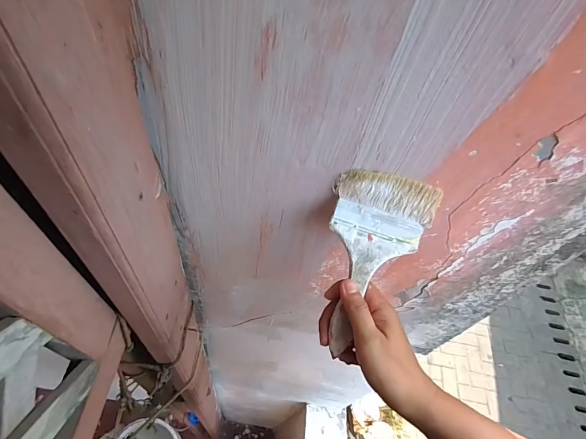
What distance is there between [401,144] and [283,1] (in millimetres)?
160

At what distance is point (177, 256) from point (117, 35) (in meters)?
0.308

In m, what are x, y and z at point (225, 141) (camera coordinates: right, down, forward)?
(-0.069, -0.078, 0.337)

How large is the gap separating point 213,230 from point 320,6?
312mm

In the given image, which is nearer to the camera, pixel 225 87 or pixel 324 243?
pixel 225 87

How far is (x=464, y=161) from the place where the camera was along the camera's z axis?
0.332 m

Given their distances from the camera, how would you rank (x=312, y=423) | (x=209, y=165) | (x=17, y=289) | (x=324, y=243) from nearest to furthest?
(x=17, y=289) < (x=209, y=165) < (x=324, y=243) < (x=312, y=423)

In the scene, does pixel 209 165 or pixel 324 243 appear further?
pixel 324 243

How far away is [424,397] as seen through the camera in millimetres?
317

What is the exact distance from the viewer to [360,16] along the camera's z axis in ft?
0.777

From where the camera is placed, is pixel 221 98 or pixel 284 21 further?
pixel 221 98

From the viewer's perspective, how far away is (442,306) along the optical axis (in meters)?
0.566

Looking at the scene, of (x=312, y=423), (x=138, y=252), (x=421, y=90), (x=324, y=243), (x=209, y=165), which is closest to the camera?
(x=421, y=90)

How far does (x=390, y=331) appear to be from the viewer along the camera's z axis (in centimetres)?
33.2

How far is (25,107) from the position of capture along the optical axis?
0.167 meters

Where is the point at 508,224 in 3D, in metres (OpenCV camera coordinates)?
(0.234, 0.006, 0.393)

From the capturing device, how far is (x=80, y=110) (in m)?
0.202

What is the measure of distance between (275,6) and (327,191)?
0.193 meters

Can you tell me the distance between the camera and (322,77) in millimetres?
276

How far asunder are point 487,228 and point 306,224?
204mm

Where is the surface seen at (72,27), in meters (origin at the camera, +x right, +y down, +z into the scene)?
(-0.124, -0.108, 0.184)

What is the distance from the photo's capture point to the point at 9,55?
0.147 meters

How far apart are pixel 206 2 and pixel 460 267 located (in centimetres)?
42.5
